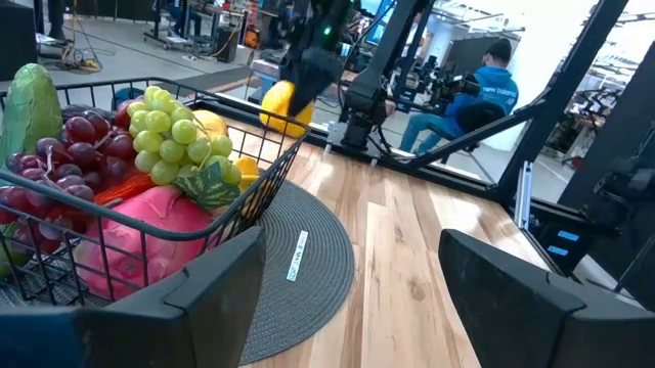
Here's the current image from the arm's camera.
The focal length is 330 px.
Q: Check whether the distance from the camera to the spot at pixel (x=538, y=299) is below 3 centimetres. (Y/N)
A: N
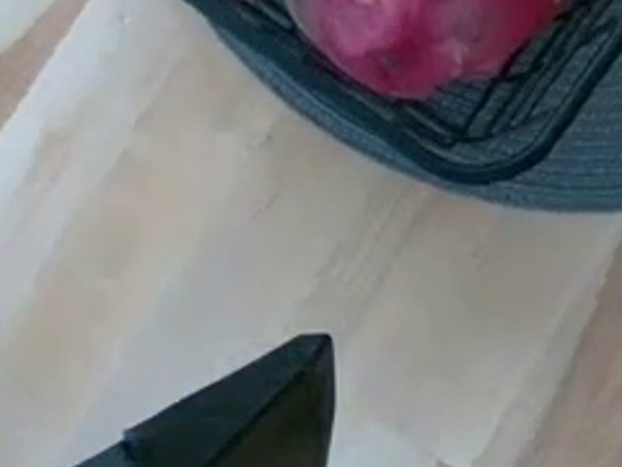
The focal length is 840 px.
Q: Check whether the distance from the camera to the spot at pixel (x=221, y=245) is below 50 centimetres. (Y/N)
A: Y
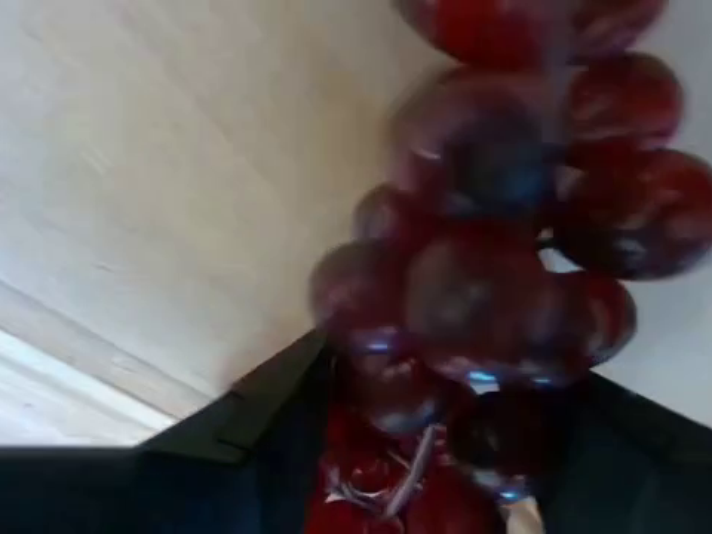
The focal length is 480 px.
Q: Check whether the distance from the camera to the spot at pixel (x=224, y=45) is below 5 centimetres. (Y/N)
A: N
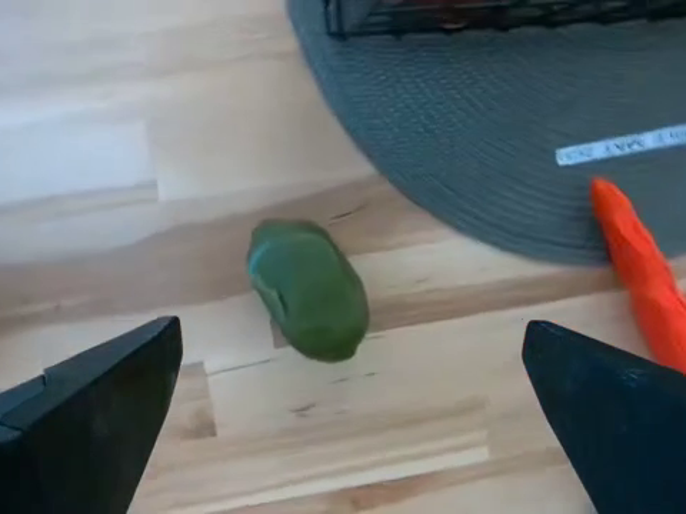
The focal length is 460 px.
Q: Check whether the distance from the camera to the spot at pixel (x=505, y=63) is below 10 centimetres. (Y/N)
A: N
